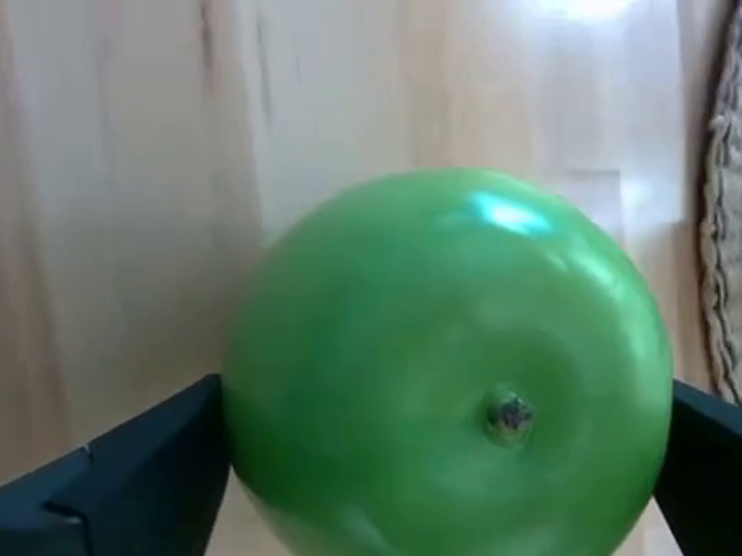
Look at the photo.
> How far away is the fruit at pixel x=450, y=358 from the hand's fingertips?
Something like 38 millimetres.
